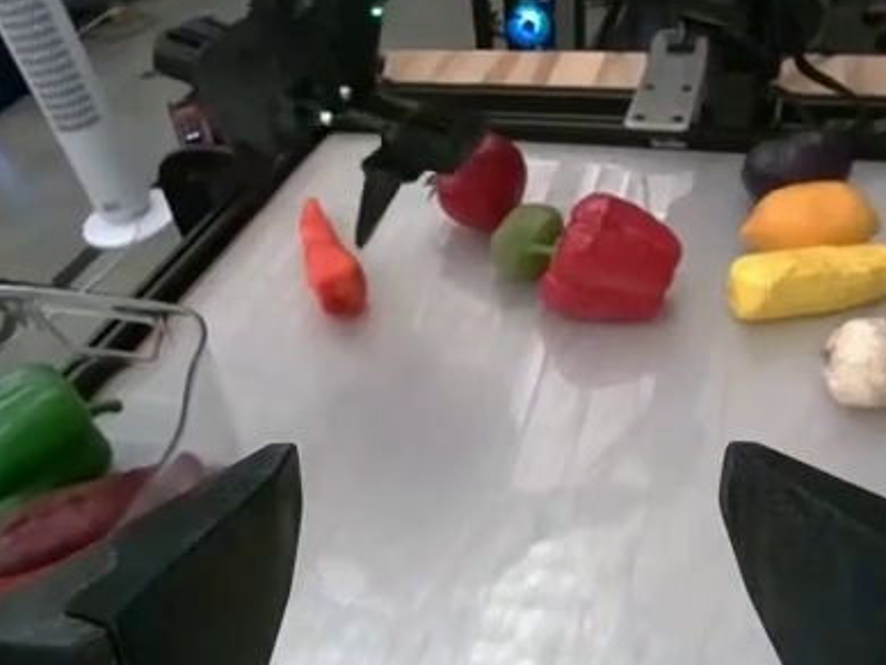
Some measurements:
How much do the fingers need to go left or right to get in line with the red pepper at [615, 257]? Use cm.
Right by 8.7 centimetres
Approach-axis distance from fingertips to the green pepper at [17, 444], please. Use cm.
22.0 centimetres
By how much, and which way, is the green pepper at [17, 444] off to the side of the gripper? Use cm.
Left by 21.6 centimetres
Going 53 centimetres along the direction the fingers point: short of the red pepper at [615, 257] still? Answer yes or no.
No
I need to know whether the garlic is less than 80 centimetres from the hand's fingertips. Answer yes or no.
Yes
